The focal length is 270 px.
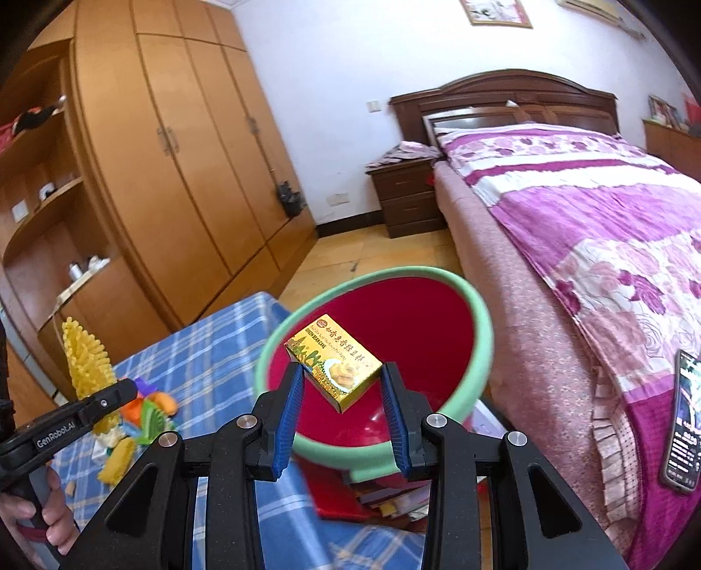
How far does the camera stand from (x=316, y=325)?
0.433 ft

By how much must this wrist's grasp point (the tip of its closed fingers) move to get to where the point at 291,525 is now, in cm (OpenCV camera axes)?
(-4.2, 13.8, 2.5)

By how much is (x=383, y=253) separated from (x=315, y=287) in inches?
19.61

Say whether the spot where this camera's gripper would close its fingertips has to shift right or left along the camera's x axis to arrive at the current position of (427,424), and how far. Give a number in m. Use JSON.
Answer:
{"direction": "right", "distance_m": 0.024}

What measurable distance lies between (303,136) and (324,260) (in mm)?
1038

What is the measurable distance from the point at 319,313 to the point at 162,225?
0.938 metres

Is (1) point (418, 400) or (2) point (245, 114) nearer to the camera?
(1) point (418, 400)

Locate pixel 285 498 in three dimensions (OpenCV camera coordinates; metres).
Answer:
(-0.049, 0.163, 0.175)

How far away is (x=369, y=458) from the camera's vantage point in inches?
6.97

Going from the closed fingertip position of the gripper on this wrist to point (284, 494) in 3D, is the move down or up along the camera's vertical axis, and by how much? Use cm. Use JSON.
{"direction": "down", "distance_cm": 12.5}

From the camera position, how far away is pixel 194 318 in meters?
1.026

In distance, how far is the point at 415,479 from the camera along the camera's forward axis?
2.46 inches

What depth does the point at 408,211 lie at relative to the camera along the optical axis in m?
1.746

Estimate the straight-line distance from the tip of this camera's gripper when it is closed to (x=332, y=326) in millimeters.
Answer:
25

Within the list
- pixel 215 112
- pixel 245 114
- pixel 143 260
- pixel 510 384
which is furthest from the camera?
pixel 245 114

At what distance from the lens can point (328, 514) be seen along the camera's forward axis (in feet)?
0.767

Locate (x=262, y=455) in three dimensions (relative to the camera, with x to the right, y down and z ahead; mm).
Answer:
(-22, 42, 63)

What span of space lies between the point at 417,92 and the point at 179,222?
69.54 inches

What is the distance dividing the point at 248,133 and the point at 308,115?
0.573 metres

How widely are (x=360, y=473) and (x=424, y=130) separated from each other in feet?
6.852

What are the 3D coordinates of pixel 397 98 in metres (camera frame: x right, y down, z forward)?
(0.384, -1.453, 1.533)

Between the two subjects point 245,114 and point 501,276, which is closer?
point 501,276

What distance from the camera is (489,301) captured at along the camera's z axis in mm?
562

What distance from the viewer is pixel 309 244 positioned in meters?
2.168

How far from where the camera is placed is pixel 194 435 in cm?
25.8

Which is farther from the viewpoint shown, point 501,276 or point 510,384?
point 501,276

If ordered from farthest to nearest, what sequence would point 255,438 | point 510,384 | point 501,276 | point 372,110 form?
point 372,110, point 501,276, point 510,384, point 255,438
